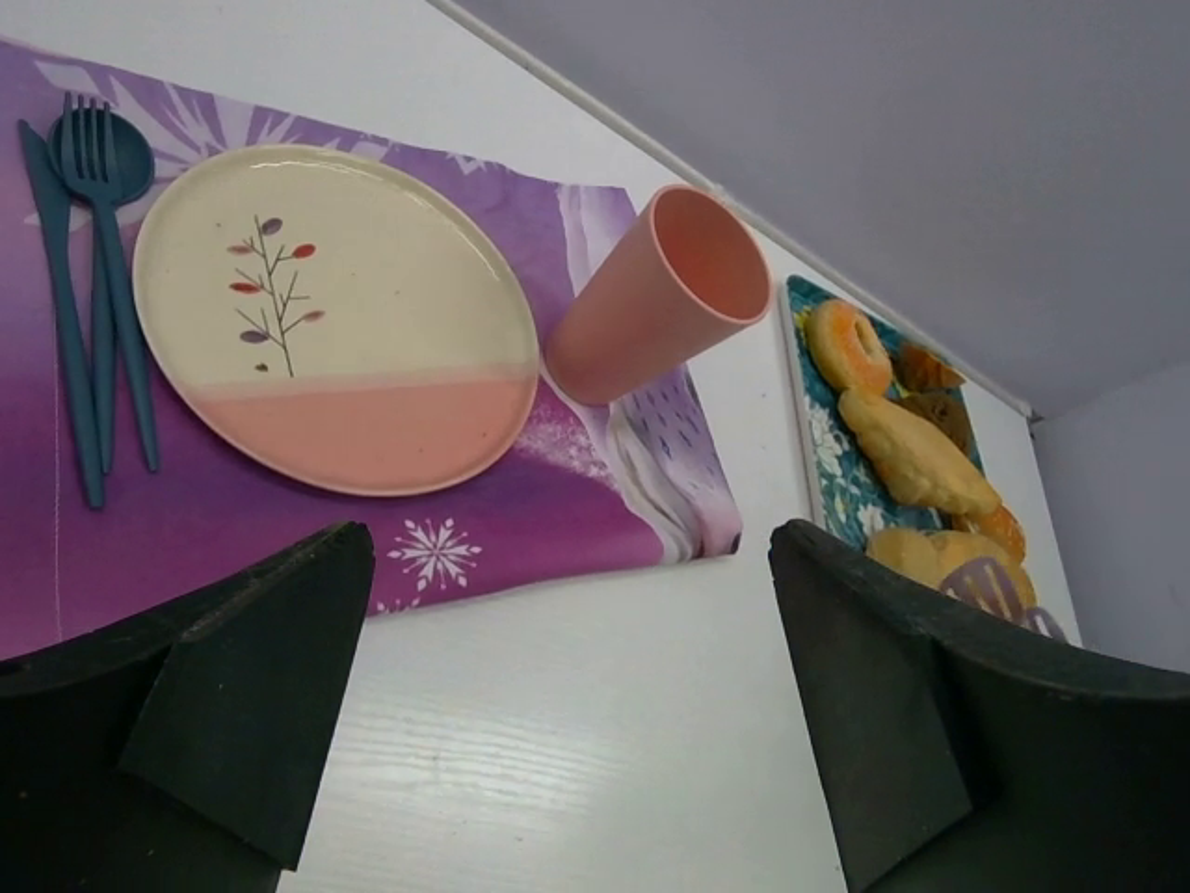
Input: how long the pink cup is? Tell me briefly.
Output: Roughly 5.4 in at its longest.
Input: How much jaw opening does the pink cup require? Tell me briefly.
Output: It's about 2.8 in across.
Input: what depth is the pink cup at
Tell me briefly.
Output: That's 14.7 in.
